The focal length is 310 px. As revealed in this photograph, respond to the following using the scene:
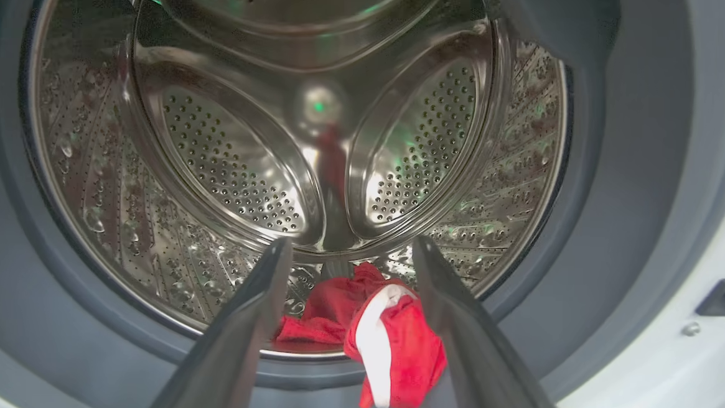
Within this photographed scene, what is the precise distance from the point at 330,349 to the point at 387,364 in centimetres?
8.0

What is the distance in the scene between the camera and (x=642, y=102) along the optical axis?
0.379 ft

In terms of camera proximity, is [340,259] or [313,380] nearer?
[313,380]

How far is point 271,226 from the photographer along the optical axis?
519 mm

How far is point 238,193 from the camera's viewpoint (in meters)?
0.492

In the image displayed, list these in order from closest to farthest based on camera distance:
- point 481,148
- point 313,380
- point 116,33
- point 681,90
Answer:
point 681,90 → point 313,380 → point 116,33 → point 481,148

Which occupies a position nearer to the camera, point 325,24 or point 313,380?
point 313,380

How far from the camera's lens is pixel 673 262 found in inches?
5.06

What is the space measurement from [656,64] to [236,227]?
0.517 meters

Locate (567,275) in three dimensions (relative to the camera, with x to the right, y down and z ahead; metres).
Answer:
(0.112, 0.039, 0.164)

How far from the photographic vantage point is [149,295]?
22.2cm

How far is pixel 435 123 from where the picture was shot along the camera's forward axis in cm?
45.9

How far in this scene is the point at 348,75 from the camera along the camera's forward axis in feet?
1.394

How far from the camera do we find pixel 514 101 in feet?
1.280

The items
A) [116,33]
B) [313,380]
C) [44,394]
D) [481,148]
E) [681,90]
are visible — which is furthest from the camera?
[481,148]

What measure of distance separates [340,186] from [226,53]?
0.245 meters

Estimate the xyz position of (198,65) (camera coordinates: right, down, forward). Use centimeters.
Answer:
(-22.1, -18.8, 40.6)

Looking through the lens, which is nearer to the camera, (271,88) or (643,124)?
(643,124)

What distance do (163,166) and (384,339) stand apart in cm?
42.5

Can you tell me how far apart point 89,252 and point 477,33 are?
470mm

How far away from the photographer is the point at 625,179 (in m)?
0.132

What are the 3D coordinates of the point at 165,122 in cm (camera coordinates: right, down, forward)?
(-29.1, -12.1, 43.9)
